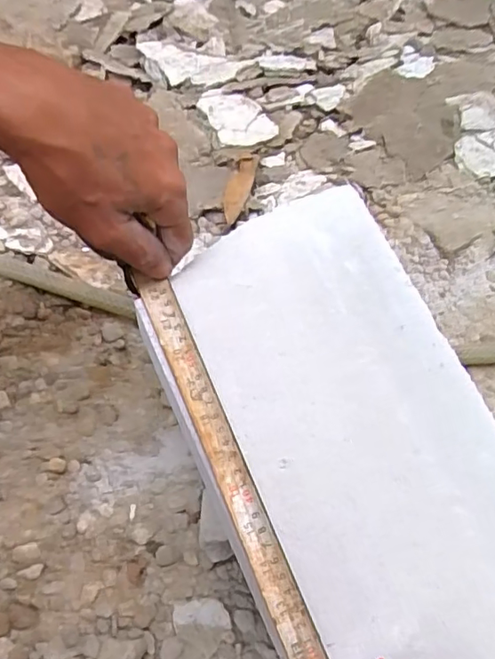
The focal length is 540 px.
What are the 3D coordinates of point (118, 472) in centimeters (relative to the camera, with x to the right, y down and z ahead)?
(-11.7, 13.2, 48.6)

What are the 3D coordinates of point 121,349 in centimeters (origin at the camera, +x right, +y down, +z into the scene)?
(-12.7, 2.3, 55.8)

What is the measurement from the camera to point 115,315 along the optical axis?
572 millimetres

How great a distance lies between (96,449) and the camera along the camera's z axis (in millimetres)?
498

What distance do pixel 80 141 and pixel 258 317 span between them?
155 mm

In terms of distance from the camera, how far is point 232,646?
0.41 meters

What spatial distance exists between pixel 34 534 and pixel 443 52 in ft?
2.63

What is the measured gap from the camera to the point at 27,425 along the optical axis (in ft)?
1.70

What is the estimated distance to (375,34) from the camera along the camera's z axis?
2.731 feet

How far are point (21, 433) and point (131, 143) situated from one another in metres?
0.31

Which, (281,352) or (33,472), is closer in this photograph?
(281,352)

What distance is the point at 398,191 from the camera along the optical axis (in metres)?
0.67

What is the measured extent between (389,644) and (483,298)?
39.8 centimetres

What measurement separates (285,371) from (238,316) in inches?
2.06

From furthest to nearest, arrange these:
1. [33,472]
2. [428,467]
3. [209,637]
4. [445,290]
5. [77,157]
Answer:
[445,290] → [33,472] → [209,637] → [428,467] → [77,157]

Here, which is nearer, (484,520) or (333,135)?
(484,520)

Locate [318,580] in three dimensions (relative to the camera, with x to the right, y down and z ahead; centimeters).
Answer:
(4.4, 15.5, 31.1)

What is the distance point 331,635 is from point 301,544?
0.06 meters

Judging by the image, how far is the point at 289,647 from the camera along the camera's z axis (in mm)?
290

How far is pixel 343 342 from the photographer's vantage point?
38.7cm

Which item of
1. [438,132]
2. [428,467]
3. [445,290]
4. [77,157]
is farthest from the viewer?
[438,132]

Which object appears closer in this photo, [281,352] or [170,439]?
[281,352]

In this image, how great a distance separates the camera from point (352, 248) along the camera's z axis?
421 mm
